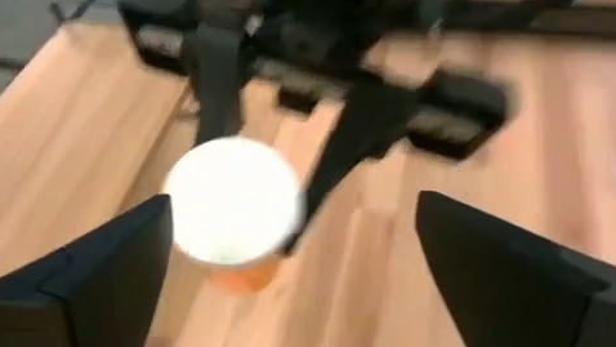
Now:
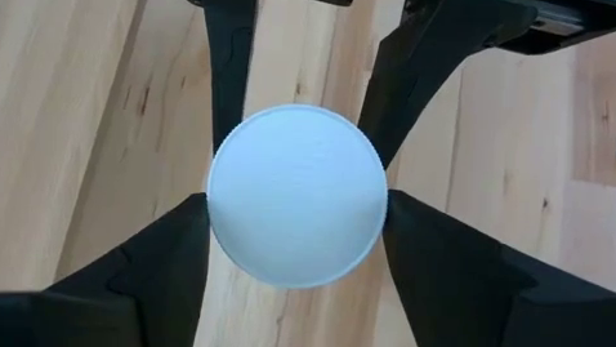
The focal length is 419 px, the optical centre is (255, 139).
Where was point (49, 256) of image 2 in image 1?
hidden
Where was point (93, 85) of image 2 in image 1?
[114, 184]
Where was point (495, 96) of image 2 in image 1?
hidden
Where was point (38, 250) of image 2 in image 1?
hidden
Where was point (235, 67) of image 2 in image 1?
moved
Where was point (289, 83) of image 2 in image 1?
hidden
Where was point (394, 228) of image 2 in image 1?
on the gripper
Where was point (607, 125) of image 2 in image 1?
hidden
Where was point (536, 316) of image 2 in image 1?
on the gripper
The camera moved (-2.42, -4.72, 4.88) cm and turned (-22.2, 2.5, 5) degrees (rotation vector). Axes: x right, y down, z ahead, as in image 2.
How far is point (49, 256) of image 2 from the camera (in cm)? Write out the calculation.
In image 1: hidden, so can't triangulate
Estimated depth ≈ 24.9 cm
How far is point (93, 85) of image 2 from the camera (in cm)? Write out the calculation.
In image 1: (114, 184)
Lens distortion: small
With the camera's turn undone = (114, 184) rotated by (22.2, -2.5, -5) degrees = (86, 32)
Parallax in y = 32 - 85 = -53 px
Pixels from centre = 32 - 139 = -107 px
Depth = (focal length · move down - pixels from centre · move ahead) / parallax = (419 · (-4.72) - (-107) · 4.88) / (-53) = (-1977.68 - (-522.16)) / (-53) = -1455.52 / (-53) = 27.5 cm
